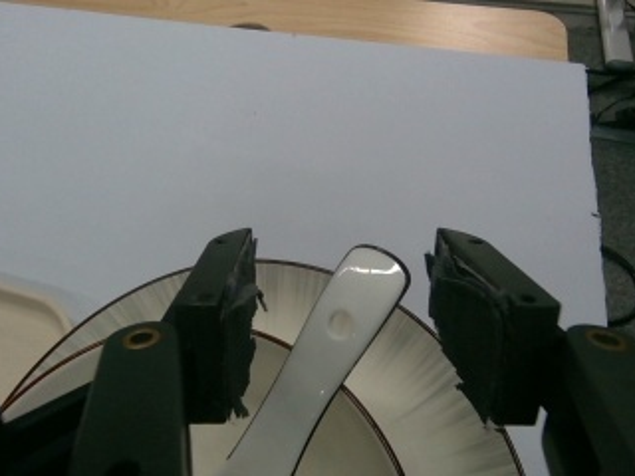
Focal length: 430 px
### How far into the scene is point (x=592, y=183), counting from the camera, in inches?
~9 in

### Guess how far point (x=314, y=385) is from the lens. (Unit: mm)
~104 mm

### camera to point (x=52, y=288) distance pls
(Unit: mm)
~209 mm

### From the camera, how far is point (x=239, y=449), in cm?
~11 cm

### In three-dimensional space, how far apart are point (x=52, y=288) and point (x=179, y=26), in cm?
~23 cm

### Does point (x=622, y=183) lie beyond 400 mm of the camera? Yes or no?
yes

